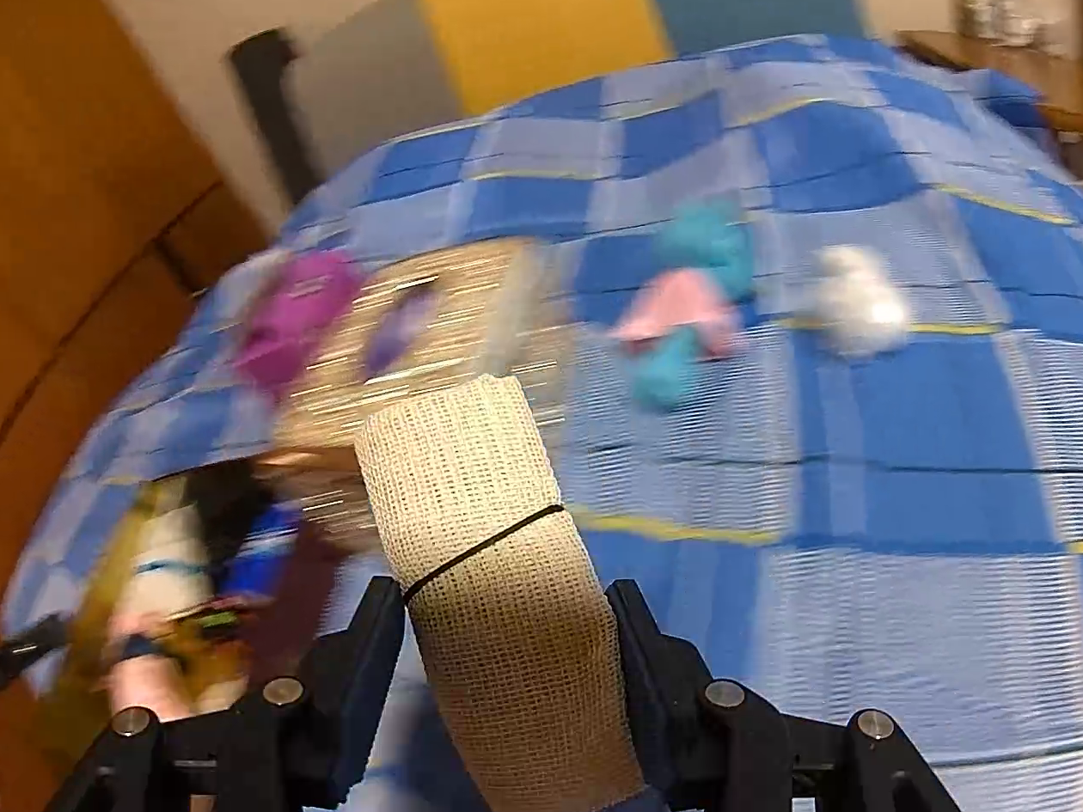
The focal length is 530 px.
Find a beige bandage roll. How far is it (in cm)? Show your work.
Position in the image: (498, 582)
Edges: (417, 634), (595, 573)
Size in the image = √((595 - 417)² + (634 - 573)²) = 188 px
Physical size ≈ 4.2 cm
Distance from the camera = focal length · physical size / size in the image = 530 · 4.2 / 188 = 11.8 cm
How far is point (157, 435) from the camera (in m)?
0.606
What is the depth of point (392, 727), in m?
0.232
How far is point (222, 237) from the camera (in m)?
1.287
